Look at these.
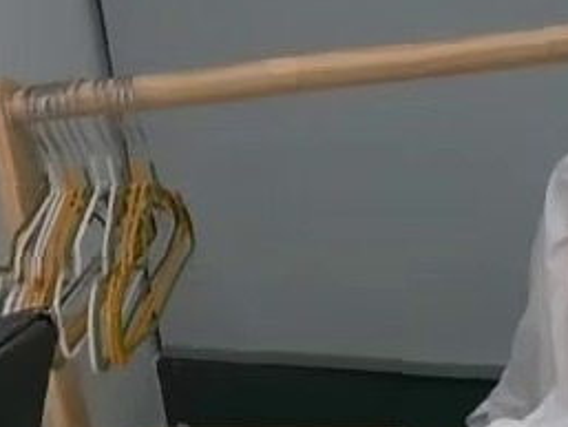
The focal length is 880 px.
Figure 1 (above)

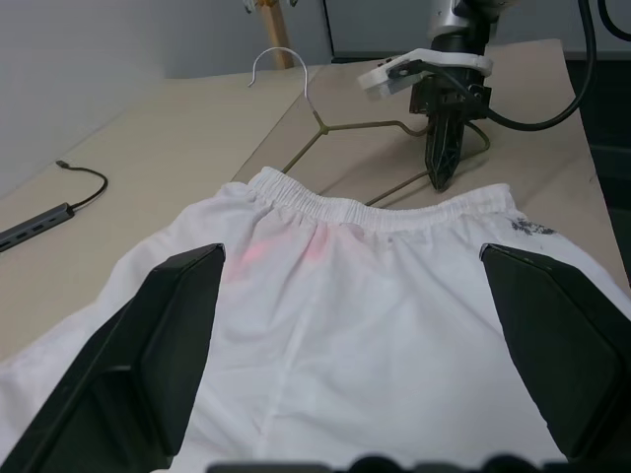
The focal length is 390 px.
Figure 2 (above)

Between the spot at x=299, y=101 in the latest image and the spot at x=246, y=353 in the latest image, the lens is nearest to the spot at x=246, y=353 in the latest image.
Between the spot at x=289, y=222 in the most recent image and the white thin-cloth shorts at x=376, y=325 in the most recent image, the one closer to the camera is the white thin-cloth shorts at x=376, y=325 in the most recent image.
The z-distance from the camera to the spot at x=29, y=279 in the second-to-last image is 61.5 cm.
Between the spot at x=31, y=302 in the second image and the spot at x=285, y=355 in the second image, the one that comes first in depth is the spot at x=285, y=355 in the second image.
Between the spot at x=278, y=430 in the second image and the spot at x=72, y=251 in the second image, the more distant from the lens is the spot at x=72, y=251 in the second image.
